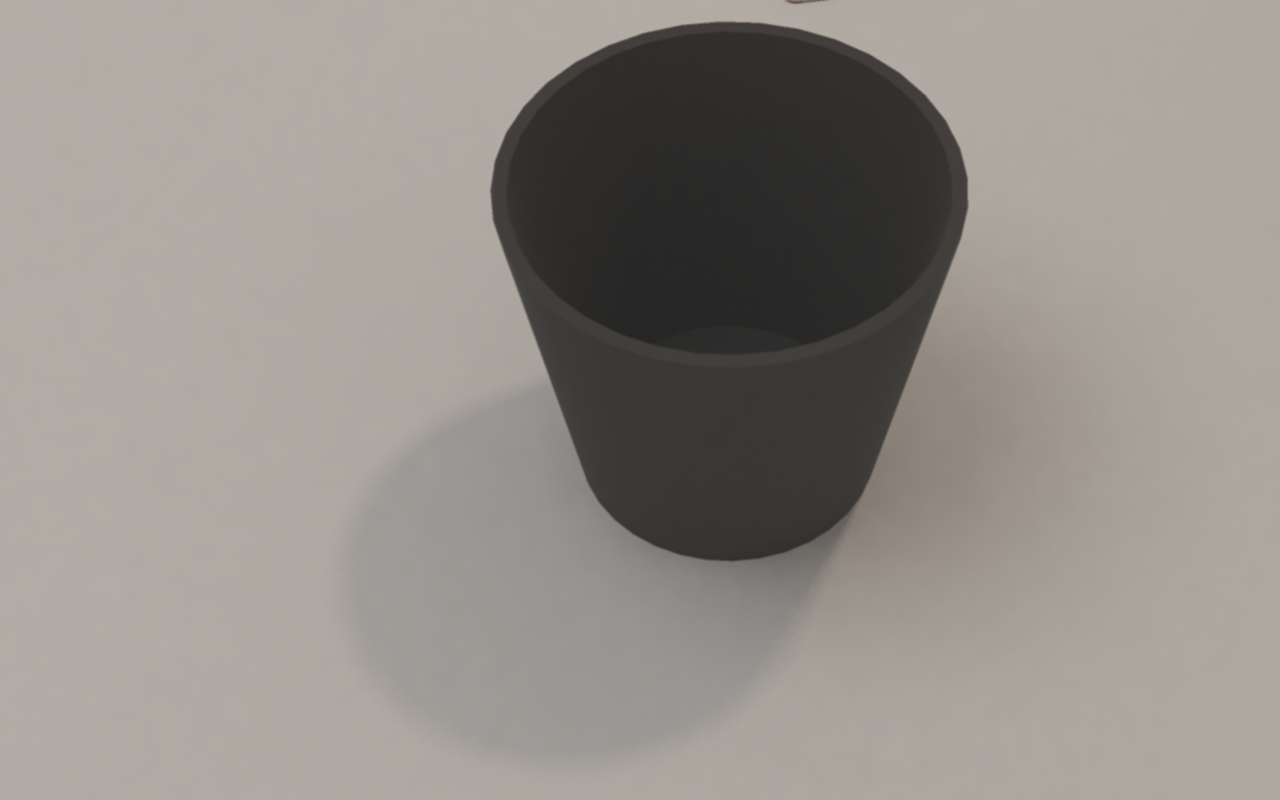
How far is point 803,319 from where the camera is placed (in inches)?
21.64

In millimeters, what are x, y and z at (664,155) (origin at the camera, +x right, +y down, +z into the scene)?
(5, -50, 526)

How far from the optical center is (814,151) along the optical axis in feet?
1.712

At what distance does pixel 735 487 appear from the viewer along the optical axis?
494mm

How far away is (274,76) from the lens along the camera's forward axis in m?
0.617

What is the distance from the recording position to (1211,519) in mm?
527

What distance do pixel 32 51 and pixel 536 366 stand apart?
16.3 centimetres

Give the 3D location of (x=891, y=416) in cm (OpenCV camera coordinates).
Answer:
(5.0, 0.3, 50.9)

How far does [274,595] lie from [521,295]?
0.292 feet

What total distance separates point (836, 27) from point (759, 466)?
0.172 meters

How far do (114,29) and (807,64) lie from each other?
0.667ft

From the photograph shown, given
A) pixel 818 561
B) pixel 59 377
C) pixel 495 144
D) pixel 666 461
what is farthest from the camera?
pixel 495 144

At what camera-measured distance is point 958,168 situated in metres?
0.483

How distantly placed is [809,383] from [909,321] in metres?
0.022

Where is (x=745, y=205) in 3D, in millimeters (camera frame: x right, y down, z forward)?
(22, -41, 536)

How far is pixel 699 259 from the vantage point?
1.789ft

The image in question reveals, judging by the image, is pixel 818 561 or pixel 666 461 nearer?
pixel 666 461

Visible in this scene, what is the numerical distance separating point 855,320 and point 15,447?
0.595 ft

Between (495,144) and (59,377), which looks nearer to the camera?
(59,377)

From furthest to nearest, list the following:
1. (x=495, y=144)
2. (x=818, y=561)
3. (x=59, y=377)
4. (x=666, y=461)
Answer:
(x=495, y=144)
(x=59, y=377)
(x=818, y=561)
(x=666, y=461)

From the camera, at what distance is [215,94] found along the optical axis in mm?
613

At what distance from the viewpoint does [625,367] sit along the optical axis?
46.3 cm

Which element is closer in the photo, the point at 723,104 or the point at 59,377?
the point at 723,104
